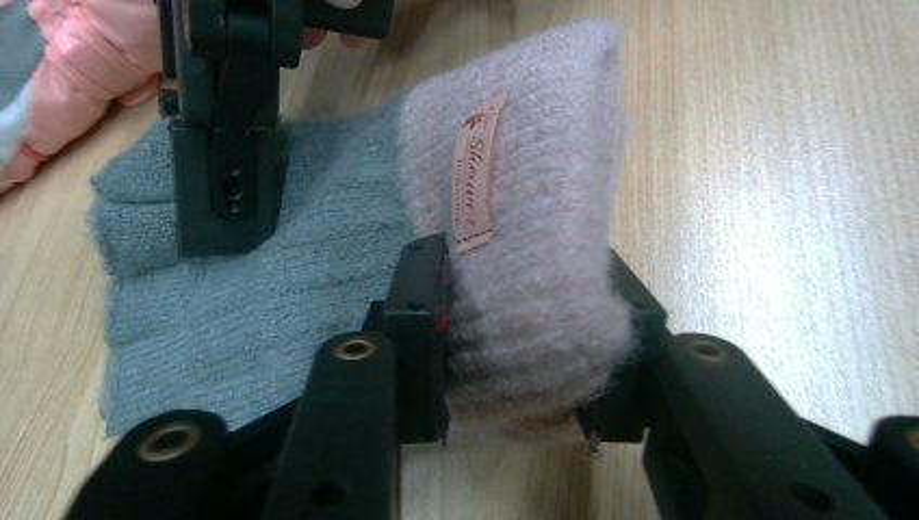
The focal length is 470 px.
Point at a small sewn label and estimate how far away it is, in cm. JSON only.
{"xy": [473, 152], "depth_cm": 9.4}
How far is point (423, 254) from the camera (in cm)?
9.3
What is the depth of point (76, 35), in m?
0.169
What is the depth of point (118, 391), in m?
0.124
